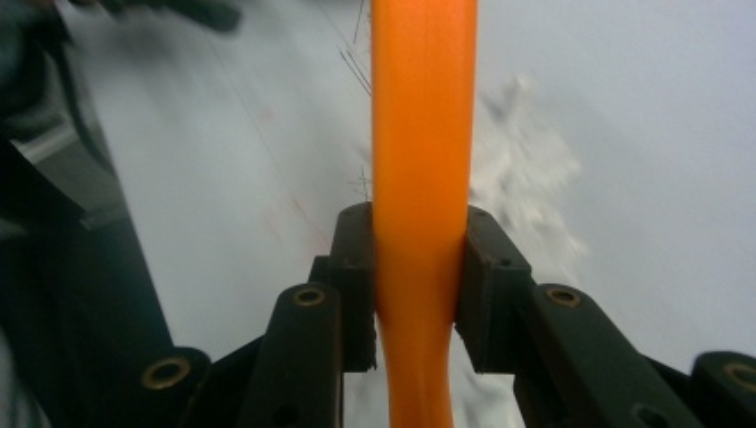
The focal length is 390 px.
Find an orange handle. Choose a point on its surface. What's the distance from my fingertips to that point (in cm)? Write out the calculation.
Where the fingertips would meet: at (407, 236), depth ≈ 11.2 cm
Orange handle: at (423, 29), depth ≈ 7.6 cm
Forward = object depth − fingertip depth = 7.6 − 11.2 = -3.6 cm
Right of the fingertips ≈ 0.0 cm
Down from the fingertips ≈ -4.3 cm
Distance = √(forward² + right² + down²) = √((-3.6)² + 0.0² + (-4.3)²) = 5.6 cm
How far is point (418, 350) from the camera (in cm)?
9.1
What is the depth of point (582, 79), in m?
0.259
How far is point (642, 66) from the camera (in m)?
0.256
